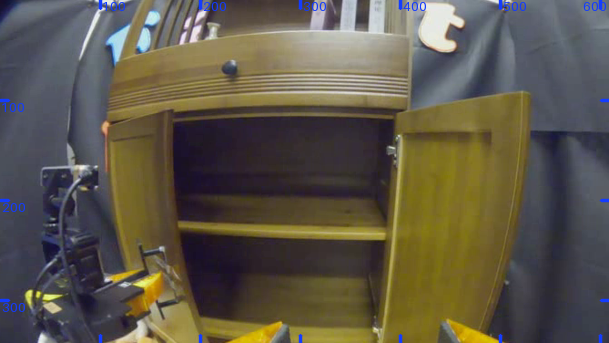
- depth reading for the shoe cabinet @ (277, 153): 86.1 cm.
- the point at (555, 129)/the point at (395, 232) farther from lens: The point at (555, 129).
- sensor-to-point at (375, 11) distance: 64.8 cm.
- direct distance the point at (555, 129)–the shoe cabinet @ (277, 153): 91.4 cm.
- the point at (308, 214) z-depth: 60.4 cm.
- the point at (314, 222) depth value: 55.2 cm.
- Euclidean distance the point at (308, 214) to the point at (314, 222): 5.4 cm.
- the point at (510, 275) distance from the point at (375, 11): 117.5 cm.
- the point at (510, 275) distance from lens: 88.6 cm.
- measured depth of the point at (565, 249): 61.3 cm.
